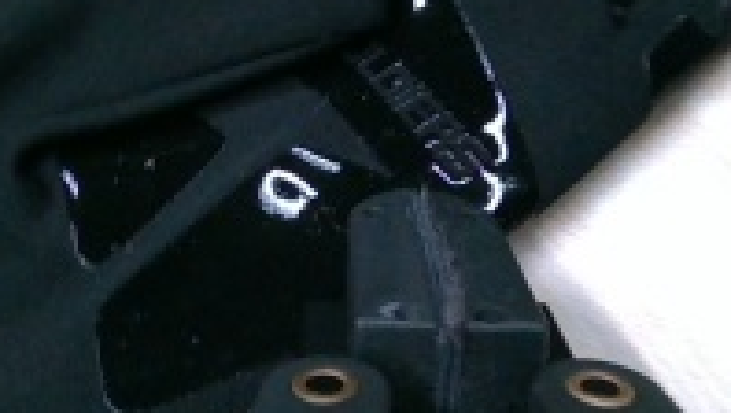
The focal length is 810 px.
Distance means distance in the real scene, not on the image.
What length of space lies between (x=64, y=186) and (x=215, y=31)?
0.111ft

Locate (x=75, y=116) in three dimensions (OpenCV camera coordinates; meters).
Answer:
(-0.046, -0.014, 0.126)

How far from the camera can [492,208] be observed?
0.379 feet

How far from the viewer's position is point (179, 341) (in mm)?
107

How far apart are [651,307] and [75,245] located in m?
0.084

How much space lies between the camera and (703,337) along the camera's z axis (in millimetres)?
112

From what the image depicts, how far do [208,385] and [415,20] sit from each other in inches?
2.42

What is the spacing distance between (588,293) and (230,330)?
51 mm

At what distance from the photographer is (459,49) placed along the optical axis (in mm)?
122

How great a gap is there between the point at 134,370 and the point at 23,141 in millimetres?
44

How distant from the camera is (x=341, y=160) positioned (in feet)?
0.378

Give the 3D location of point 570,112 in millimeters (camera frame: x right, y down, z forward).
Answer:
(30, -14, 120)

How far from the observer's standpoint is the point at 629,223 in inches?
4.75

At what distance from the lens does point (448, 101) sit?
0.383 ft

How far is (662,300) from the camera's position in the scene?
0.378 feet

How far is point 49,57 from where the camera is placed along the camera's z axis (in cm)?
13.0

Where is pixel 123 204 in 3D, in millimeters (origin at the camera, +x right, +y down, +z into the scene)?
(-37, 0, 120)

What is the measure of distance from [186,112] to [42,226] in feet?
0.092
